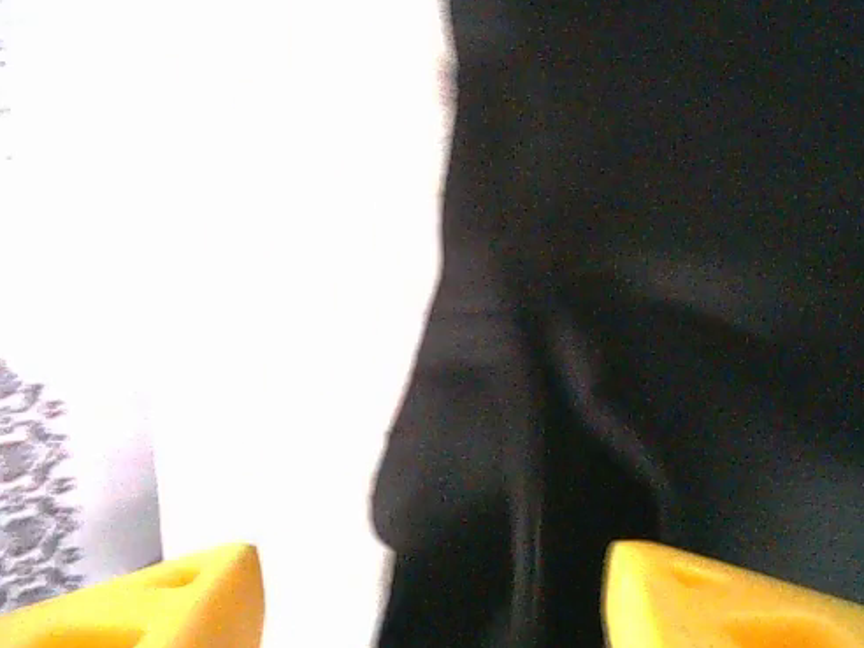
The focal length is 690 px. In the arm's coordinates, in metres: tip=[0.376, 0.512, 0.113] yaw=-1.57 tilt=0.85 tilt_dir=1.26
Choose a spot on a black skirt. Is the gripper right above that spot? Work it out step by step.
Black skirt: pixel (696, 202)
Where the gripper would land: (736, 410)
Error right in the image: about -0.013 m
Error up in the image: about 0.045 m
Image right, in the arm's axes = (cos(yaw), sin(yaw)) = (cos(-1.57), sin(-1.57)) = (0.001, -1.000)
Image up, in the arm's axes = (-sin(yaw), cos(yaw)) = (1.000, 0.001)
Move = error right * image right + error up * image up = -0.013 * (0.001, -1.000) + 0.045 * (1.000, 0.001) = (0.045, 0.013) m
New position = tip + move = (0.376, 0.512) + (0.045, 0.013) = (0.421, 0.525) m
Length of the move = sqrt(0.045^2 + 0.013^2) = 0.047 m
Lined up (within 0.02 m)? 0.047 >= 0.02, so no
